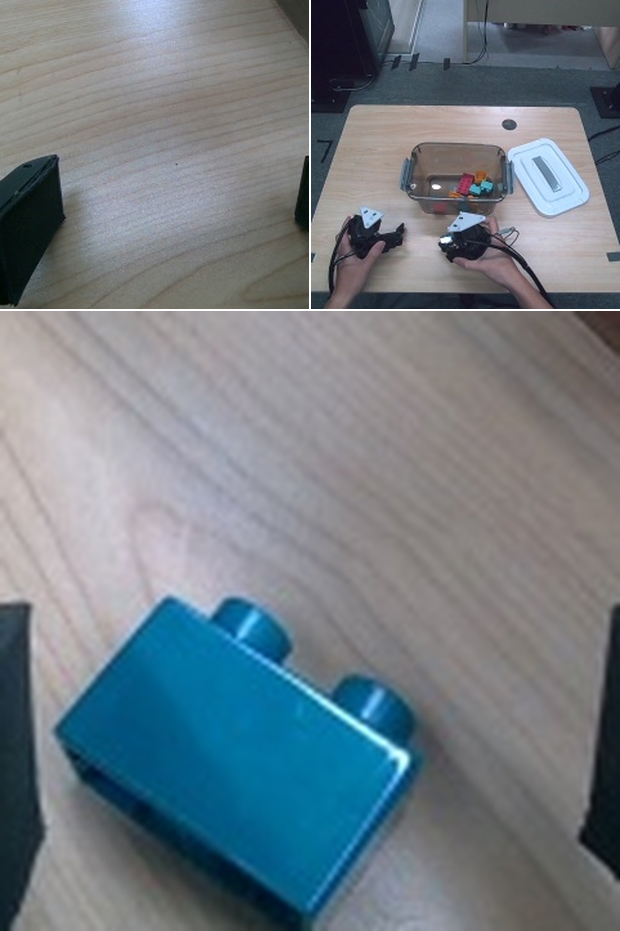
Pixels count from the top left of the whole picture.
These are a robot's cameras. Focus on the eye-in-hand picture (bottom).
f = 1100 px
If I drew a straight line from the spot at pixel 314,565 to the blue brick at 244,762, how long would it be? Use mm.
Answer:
34
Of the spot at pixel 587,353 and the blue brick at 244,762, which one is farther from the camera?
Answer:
spot at pixel 587,353
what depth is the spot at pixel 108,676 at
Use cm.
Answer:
10.9
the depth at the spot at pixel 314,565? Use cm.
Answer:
13.3
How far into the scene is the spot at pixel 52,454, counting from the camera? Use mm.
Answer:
140
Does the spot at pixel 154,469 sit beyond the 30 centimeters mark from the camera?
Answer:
No.
